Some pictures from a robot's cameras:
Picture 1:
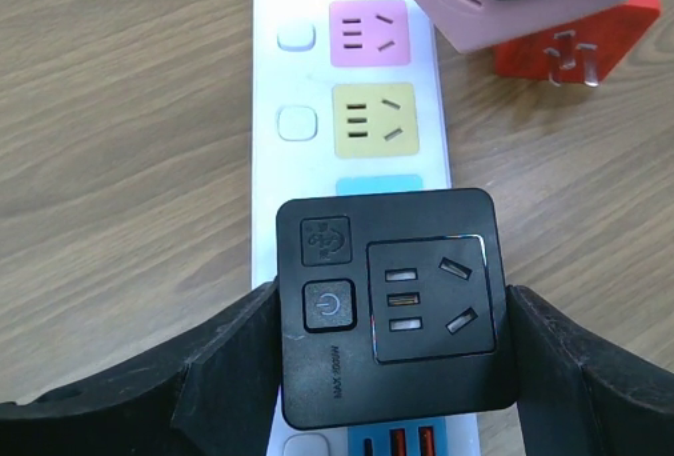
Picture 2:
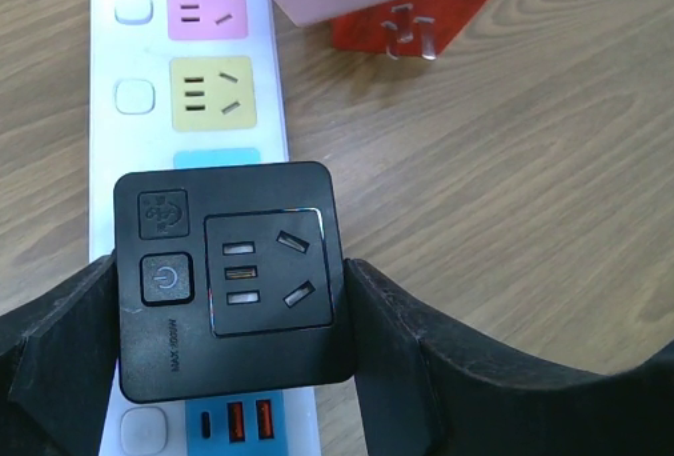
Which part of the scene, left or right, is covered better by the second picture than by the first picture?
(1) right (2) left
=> (1)
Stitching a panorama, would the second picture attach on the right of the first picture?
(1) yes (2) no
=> (1)
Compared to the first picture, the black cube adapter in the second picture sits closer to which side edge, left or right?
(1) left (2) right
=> (1)
